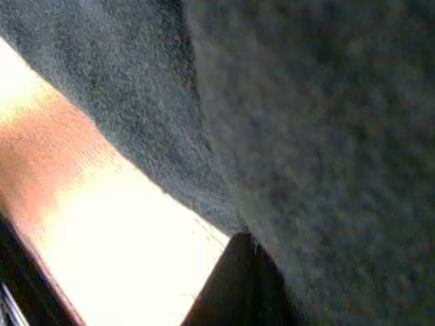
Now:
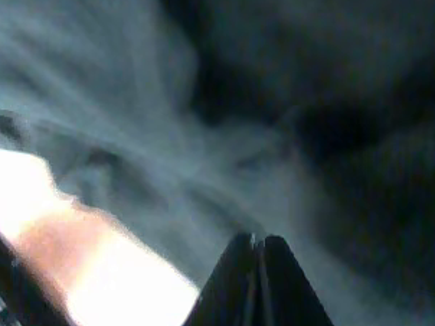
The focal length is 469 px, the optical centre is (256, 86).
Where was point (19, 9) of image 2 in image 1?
out of view
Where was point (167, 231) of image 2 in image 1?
[59, 22]
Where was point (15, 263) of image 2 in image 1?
out of view
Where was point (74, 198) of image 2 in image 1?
out of view
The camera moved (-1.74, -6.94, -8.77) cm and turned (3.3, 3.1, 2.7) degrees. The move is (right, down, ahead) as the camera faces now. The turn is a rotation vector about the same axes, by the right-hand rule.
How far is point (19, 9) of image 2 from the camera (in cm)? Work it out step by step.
In image 1: out of view, so can't triangulate
Depth by eye ≈ 16.7 cm
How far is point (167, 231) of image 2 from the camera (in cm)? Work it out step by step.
In image 1: (59, 22)
Lens distortion: small
Corrected for the turn = (59, 22) rotated by (-3.3, -3.1, -2.7) degrees = (27, 58)
Shift in y = 58 − 231 = -173 px
Pixels from centre = 58 − 86 = -28 px
Depth = (focal length × move down − pixels from centre × move ahead) / shift = (469 × (-6.94) − (-28) × (-8.77)) / (-173) = (-3254.86 − 245.56) / (-173) = -3500.42 / (-173) = 20.2 cm
